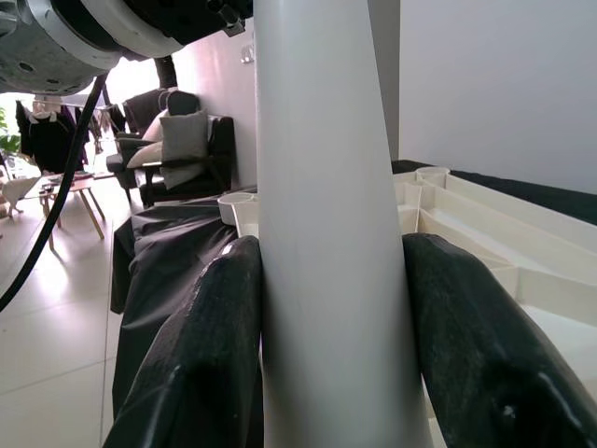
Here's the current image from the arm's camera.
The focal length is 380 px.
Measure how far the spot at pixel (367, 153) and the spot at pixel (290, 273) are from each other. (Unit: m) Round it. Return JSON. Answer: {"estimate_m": 0.03}
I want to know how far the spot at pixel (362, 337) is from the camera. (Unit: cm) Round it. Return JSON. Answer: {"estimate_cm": 8}
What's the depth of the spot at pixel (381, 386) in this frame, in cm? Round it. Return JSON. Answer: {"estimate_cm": 8}
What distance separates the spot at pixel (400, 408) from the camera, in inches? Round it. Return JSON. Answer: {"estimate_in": 3}
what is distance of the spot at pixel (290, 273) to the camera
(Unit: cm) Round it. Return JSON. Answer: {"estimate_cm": 8}
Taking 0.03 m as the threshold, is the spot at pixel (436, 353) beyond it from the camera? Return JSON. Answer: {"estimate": true}
